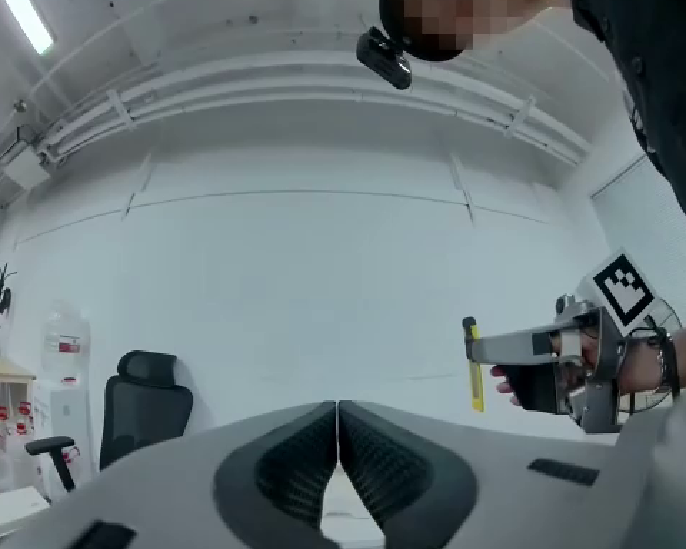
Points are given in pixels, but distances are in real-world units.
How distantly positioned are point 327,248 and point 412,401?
88.8cm

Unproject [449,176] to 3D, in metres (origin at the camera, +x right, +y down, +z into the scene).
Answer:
(0.778, -0.730, 1.457)

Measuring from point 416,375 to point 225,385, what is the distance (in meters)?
0.930

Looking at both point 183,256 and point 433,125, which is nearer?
point 183,256

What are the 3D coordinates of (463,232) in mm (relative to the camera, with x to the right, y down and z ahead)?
(765, -279, 1281)

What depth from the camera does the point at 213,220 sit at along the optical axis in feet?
3.927

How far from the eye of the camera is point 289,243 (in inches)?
45.78

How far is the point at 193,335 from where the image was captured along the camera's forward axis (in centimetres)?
94.1

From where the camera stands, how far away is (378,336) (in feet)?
3.299

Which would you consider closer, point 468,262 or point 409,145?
point 468,262

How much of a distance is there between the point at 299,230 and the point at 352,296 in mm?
477

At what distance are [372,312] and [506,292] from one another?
868 mm

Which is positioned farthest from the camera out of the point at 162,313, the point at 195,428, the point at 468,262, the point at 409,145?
the point at 409,145

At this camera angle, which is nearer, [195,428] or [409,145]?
[195,428]

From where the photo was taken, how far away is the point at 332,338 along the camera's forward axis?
38.95 inches

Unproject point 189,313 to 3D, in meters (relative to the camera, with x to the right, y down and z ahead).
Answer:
(-0.816, 0.194, 0.980)

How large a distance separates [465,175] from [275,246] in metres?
1.476

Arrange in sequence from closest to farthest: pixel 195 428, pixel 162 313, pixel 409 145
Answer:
1. pixel 195 428
2. pixel 162 313
3. pixel 409 145

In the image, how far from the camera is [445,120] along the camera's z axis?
175.9cm

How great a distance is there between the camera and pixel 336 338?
99.0 cm

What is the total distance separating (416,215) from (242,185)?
1.129 metres

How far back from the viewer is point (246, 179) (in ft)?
4.345

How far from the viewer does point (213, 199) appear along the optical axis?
4.125 feet
